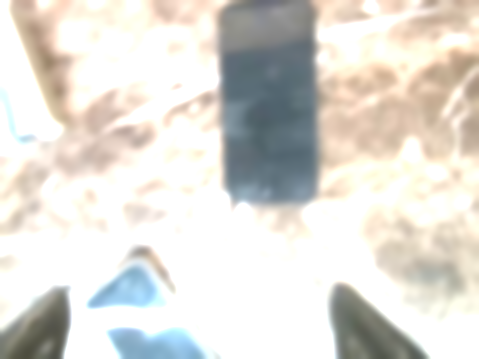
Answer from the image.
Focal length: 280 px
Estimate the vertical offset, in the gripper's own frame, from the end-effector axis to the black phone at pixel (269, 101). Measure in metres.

up by 0.016 meters

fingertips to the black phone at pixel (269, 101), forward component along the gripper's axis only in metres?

0.143 meters

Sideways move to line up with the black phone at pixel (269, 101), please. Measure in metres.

right by 0.056 meters

